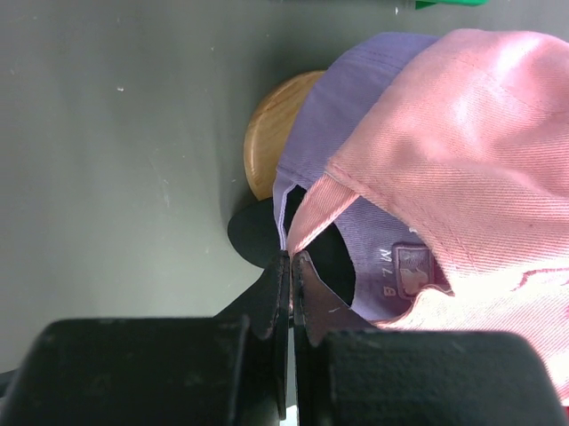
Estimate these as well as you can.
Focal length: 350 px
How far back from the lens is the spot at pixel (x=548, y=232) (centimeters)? 12.0 cm.
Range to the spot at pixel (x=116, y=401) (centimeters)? 3.0 cm.
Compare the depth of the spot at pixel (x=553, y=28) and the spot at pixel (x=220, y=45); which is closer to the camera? The spot at pixel (x=220, y=45).
